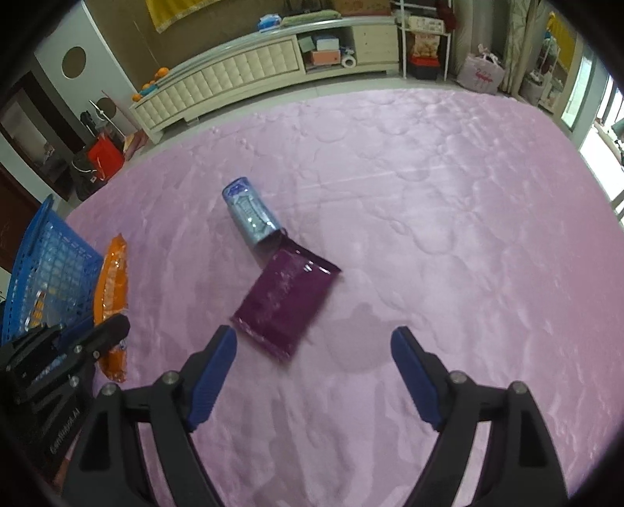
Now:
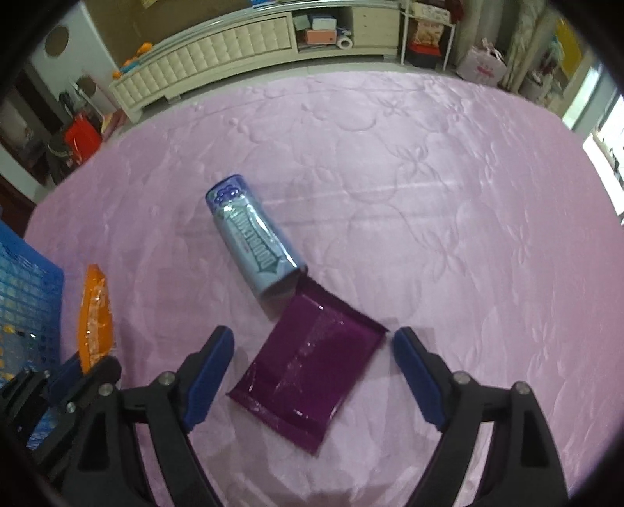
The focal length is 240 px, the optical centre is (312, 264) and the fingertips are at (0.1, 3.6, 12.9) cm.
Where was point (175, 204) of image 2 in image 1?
[200, 200]
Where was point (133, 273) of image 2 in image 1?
[167, 249]
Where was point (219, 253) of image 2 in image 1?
[230, 229]
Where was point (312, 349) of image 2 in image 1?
[288, 284]
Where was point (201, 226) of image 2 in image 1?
[219, 213]
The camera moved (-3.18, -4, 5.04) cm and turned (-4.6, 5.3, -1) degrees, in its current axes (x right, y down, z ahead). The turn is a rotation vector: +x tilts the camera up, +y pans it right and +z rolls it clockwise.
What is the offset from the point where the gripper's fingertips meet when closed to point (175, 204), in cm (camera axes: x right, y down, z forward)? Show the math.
Same point in image 1: (200, 200)
Lens distortion: large, but it mostly cancels out here
Without the rotation = (200, 200) rotated by (4.6, -5.3, 1) degrees = (170, 173)
Shift in y = 173 - 204 = -31 px
Pixels from centre = 173 - 264 = -91 px
Depth = (focal length * move down - pixels from centre * move ahead) / shift = (240 * (-4) - (-91) * 5.04) / (-31) = (-960 - (-458.64)) / (-31) = -501.36 / (-31) = 16.2 cm
Right of the camera ~ -10.8 cm
Down from the camera ~ -4.8 cm
From the fingertips = (right, down, depth) - fingertips = (-10.8, -4.8, 16.2) - (0.1, 3.6, 12.9) = (-10.9, -8.4, 3.3) cm
Would closing now pinch that exact spot? no
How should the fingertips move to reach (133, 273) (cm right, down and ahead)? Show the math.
Same point in image 1: (167, 249)
Lens distortion: too large to triangulate
Estimated depth ~ 13.8 cm
Right of the camera ~ -13.0 cm
Down from the camera ~ 0.6 cm
From the fingertips = (right, down, depth) - fingertips = (-13.0, 0.6, 13.8) - (0.1, 3.6, 12.9) = (-13.1, -3.0, 0.9) cm
Would closing now pinch that exact spot? no
